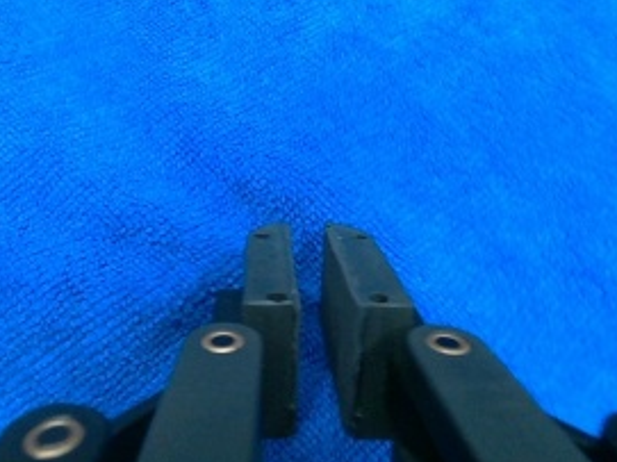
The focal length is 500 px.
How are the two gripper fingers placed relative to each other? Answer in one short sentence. The two fingers are next to each other with a narrow gap between them.
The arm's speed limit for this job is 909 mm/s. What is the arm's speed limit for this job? 909 mm/s
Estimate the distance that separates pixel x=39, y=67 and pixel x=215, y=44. About 5.7 cm.
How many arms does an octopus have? Eight arms
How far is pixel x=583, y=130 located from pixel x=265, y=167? roughly 11.9 cm
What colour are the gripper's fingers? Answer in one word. Black
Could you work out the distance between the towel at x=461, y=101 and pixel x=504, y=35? The distance is about 3.6 cm.
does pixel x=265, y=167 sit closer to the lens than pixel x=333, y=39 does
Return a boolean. true
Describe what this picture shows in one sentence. A dark two-fingered gripper is held over a bright blue, towel-like fabric with nothing else on it.
